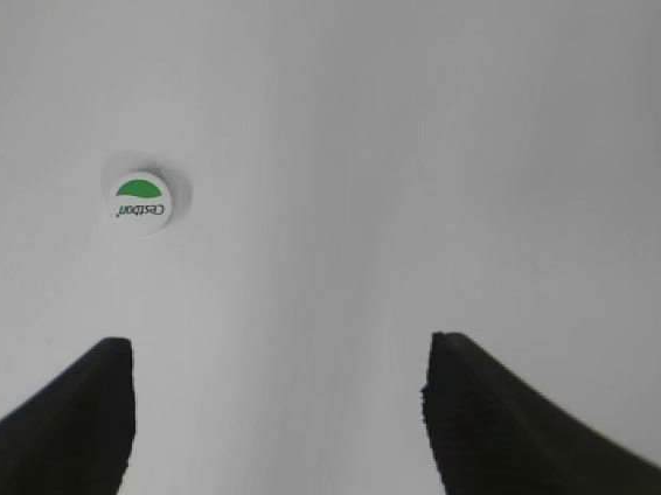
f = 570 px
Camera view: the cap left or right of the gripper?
left
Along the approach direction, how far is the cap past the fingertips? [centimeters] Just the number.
16.8
